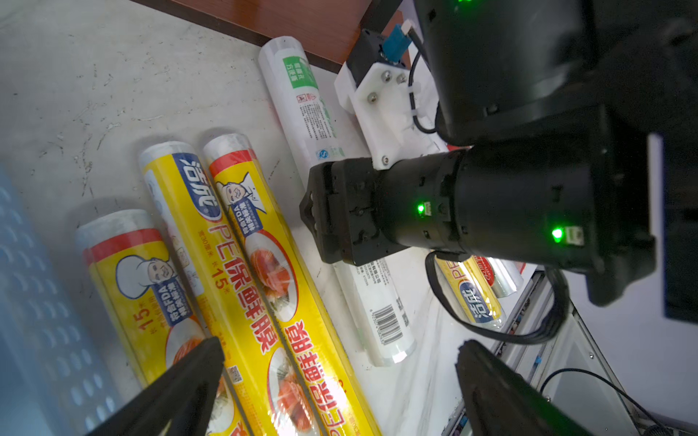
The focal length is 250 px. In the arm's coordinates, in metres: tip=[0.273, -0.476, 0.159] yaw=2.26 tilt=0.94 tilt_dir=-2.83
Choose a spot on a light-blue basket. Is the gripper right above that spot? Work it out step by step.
Light-blue basket: at (59, 397)
Spot straight below the gripper: (279, 336)
Gap right in the picture: about -0.101 m
Gap up in the picture: about -0.018 m
Picture right, in the arm's axes = (cos(yaw), sin(yaw)) = (cos(2.26), sin(2.26)) = (-0.636, 0.772)
Picture up, in the arm's axes = (-sin(yaw), cos(yaw)) = (-0.772, -0.636)
Move = gap right * picture right + gap up * picture up = -0.101 * (-0.636, 0.772) + (-0.018) * (-0.772, -0.636) = (0.078, -0.067) m
Goal = tip + move = (0.273, -0.476) + (0.078, -0.067) = (0.351, -0.543) m
Distance to move = sqrt(0.078^2 + (-0.067)^2) = 0.103 m
Lined up (within 0.02 m)? 0.103 >= 0.02, so no
